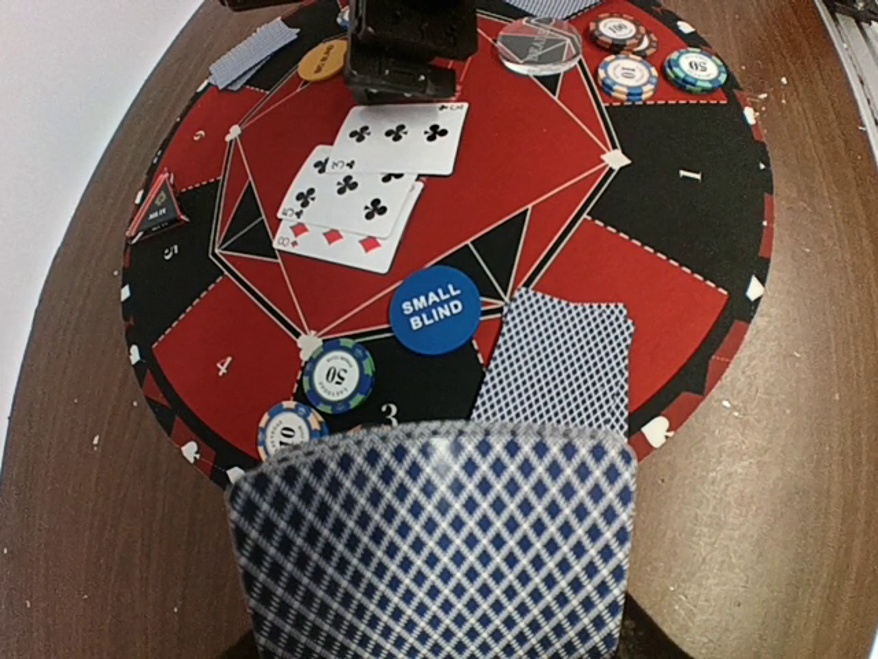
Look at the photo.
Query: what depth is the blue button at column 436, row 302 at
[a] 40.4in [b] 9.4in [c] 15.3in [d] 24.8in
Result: b
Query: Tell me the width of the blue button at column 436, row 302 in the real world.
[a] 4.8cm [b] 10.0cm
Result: a
